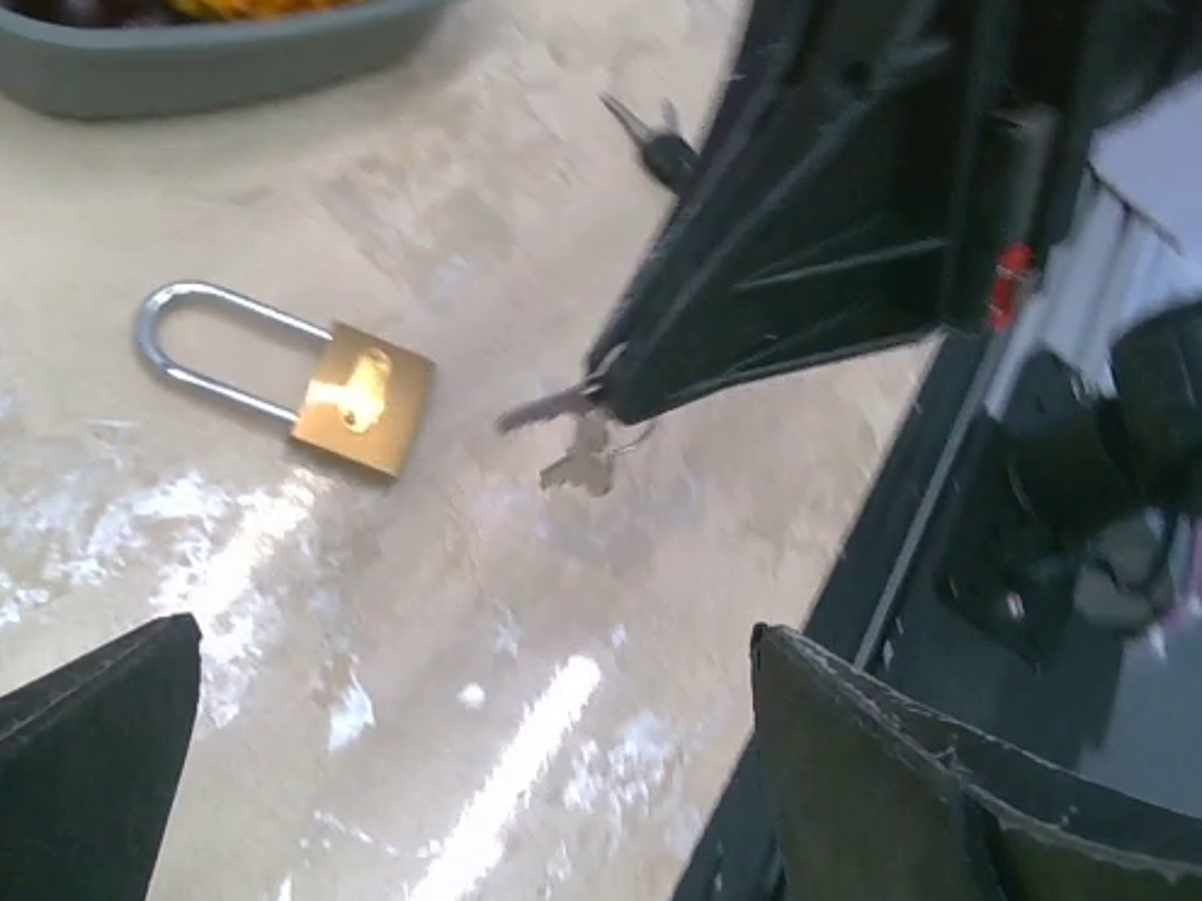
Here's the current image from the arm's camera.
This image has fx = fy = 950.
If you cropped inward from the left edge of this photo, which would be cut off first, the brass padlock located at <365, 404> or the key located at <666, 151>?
The brass padlock
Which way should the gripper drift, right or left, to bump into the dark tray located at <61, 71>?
Left
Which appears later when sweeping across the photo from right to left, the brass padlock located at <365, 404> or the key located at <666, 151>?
The brass padlock
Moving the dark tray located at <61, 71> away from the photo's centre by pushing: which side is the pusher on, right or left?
Right
